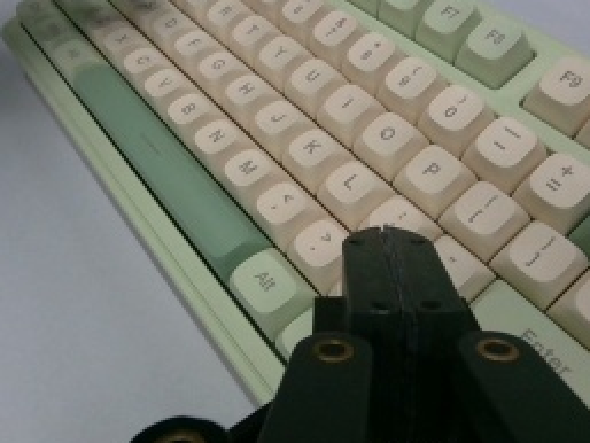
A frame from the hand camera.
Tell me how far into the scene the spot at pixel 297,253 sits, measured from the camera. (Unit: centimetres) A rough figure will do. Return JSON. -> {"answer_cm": 14}
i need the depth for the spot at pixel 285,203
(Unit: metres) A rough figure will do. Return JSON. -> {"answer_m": 0.15}
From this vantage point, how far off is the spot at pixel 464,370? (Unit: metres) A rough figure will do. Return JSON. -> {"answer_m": 0.06}
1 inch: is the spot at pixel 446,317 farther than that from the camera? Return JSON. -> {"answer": true}
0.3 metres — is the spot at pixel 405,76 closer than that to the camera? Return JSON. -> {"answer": true}
